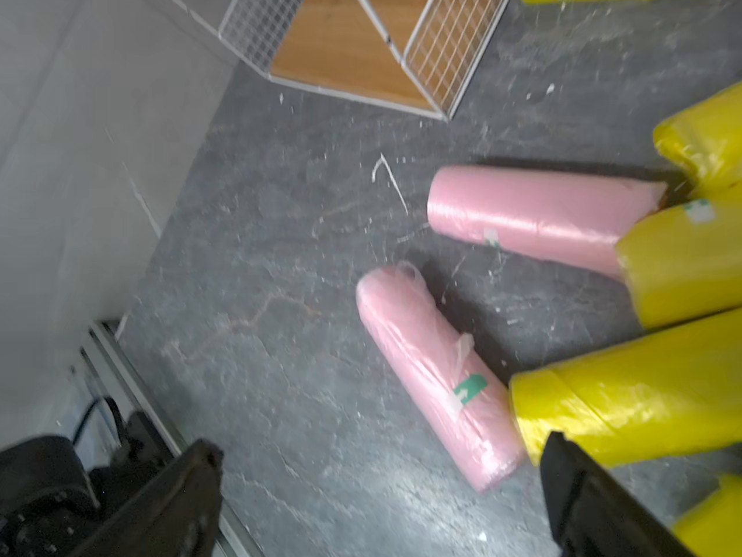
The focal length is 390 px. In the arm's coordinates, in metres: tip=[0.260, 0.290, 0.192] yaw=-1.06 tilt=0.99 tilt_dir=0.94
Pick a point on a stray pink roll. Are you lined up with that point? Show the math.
Stray pink roll: at (458, 394)
Where the gripper would land if lowered straight down: (531, 434)
Offset right in the image ~ -0.039 m
Offset up in the image ~ 0.018 m
Image right, in the arm's axes = (cos(yaw), sin(yaw)) = (cos(-1.06), sin(-1.06)) = (0.489, -0.872)
Image up, in the arm's axes = (-sin(yaw), cos(yaw)) = (0.872, 0.489)
Move = offset right * image right + offset up * image up = -0.039 * (0.489, -0.872) + 0.018 * (0.872, 0.489) = (-0.003, 0.043) m
Target = tip + move = (0.260, 0.290) + (-0.003, 0.043) = (0.257, 0.333) m
Distance to move = sqrt((-0.003)**2 + 0.043**2) = 0.043 m
Lined up (within 0.02 m)? 0.043 >= 0.02, so no
